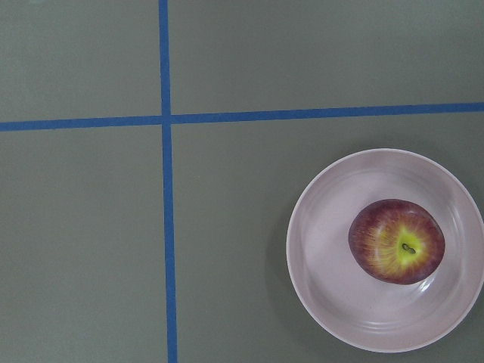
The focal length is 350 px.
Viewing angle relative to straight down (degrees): 4
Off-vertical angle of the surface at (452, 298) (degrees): 56
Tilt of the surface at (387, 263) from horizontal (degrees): 10
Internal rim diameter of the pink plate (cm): 19.3
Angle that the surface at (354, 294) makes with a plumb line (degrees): 89
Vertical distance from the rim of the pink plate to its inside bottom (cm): 2.1
